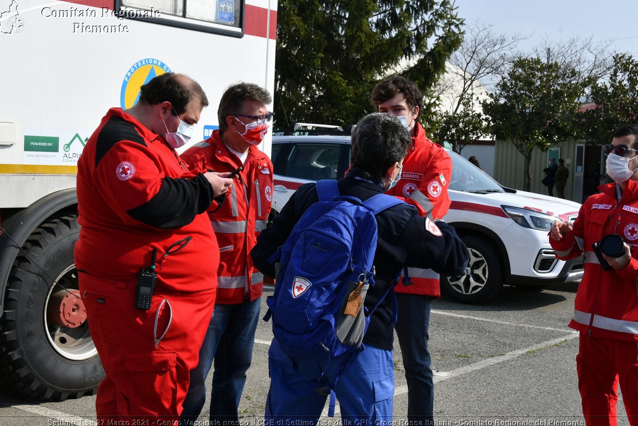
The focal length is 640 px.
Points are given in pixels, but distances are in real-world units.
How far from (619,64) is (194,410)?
21.3 m

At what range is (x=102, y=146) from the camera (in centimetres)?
263

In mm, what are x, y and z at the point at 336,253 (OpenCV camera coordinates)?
(63, 144, 2303)

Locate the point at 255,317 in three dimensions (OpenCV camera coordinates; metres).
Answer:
(-0.34, 0.56, 3.45)

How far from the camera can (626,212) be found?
3372mm

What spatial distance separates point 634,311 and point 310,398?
5.99 feet

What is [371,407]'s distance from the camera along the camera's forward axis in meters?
2.40

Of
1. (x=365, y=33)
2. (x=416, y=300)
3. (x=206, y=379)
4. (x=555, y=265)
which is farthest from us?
(x=365, y=33)

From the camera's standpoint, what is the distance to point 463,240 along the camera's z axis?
784cm

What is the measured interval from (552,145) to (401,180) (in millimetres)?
21427

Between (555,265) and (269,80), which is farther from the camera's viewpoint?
(555,265)

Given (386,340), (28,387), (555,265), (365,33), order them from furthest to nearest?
(365,33), (555,265), (28,387), (386,340)

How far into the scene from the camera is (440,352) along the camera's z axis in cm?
593

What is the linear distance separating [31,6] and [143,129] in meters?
1.79

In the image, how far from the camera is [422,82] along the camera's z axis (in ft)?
67.3

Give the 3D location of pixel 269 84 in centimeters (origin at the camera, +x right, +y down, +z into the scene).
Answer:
(-42, -107, 540)

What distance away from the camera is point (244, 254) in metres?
3.31

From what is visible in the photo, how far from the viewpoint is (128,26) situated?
14.7ft

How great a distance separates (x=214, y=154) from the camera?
3.38m

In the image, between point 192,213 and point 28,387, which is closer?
point 192,213

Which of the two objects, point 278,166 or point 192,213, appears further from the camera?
point 278,166

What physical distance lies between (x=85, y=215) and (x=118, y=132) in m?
0.40

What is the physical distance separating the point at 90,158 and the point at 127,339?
0.76 m
